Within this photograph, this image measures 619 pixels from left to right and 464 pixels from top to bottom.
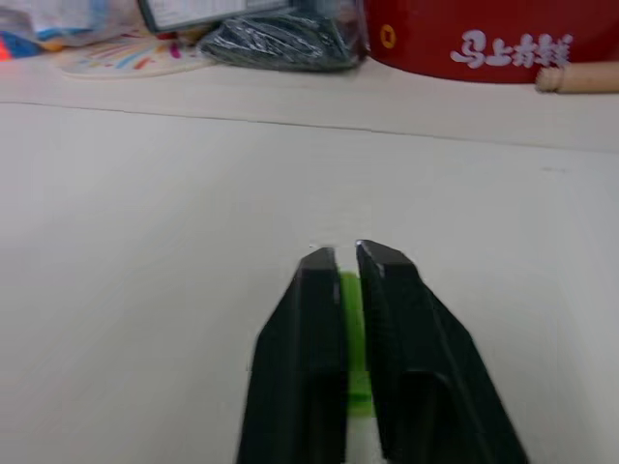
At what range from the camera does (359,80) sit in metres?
0.379

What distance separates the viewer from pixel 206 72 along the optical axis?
0.437 meters

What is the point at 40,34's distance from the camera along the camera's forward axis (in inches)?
19.97

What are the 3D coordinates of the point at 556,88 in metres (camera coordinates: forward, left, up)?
(0.314, -0.206, 0.117)

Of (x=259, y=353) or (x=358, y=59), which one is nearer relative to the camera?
(x=259, y=353)

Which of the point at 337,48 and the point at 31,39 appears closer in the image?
the point at 337,48

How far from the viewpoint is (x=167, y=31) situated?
1.395 ft

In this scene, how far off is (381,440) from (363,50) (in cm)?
39.8

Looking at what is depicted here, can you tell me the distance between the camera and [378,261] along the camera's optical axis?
0.251ft

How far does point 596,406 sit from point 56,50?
67.9 centimetres

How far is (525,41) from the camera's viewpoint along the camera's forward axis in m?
0.301

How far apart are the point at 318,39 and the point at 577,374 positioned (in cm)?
36.5

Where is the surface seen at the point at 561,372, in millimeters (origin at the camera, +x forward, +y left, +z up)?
(123, -82, -47)

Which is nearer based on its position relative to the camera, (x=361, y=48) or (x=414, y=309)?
(x=414, y=309)

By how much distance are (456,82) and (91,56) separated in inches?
18.16

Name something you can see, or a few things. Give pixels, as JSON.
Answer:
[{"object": "light green block", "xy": [352, 325]}]

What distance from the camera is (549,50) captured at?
302 millimetres

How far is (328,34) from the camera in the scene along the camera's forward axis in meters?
0.381
